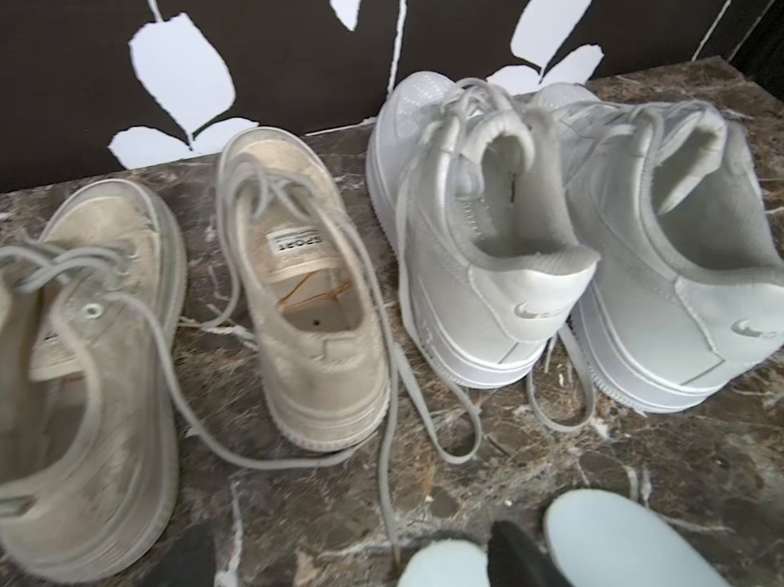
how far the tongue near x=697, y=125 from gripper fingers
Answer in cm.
26.5
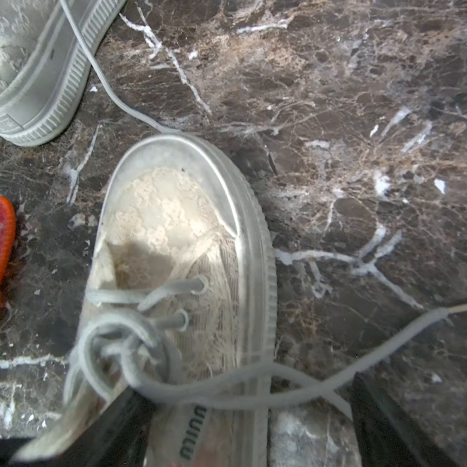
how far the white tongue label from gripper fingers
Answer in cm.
3.0
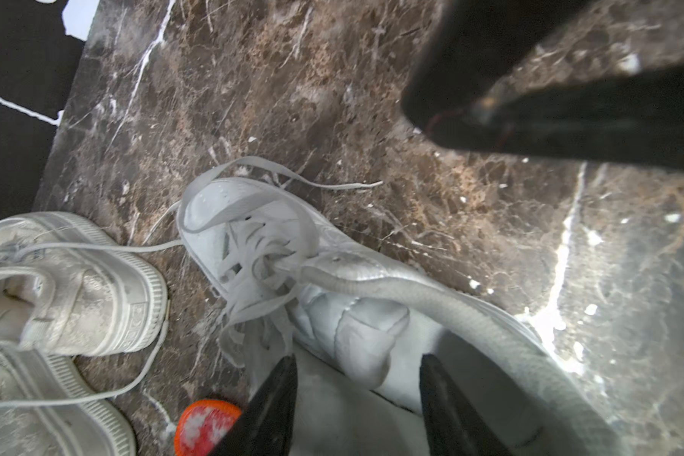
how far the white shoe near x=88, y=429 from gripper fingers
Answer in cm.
31.7
